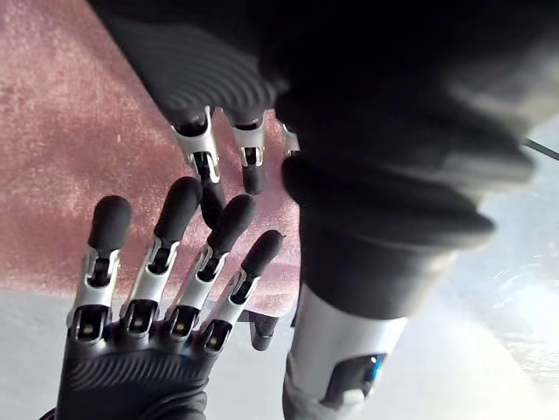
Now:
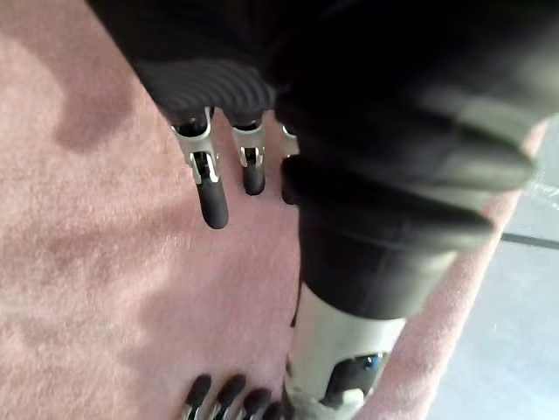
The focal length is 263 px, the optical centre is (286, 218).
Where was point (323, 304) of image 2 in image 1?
on the gripper
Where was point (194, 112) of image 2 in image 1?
on the gripper
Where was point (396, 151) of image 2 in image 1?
on the gripper
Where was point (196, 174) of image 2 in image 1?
on the gripper
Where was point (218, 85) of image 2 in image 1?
on the gripper
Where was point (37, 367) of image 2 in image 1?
out of view
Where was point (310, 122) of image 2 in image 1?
on the gripper
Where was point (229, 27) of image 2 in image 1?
on the gripper
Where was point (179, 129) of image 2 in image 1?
on the gripper
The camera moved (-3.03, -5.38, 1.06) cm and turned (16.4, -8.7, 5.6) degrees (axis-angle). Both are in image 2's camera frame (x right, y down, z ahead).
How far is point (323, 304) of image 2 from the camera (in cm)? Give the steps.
Match in image 1: it moves with the camera, so can't triangulate
Depth ≈ 5.9 cm
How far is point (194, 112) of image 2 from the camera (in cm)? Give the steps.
Match in image 1: it moves with the camera, so can't triangulate
Depth ≈ 9.1 cm
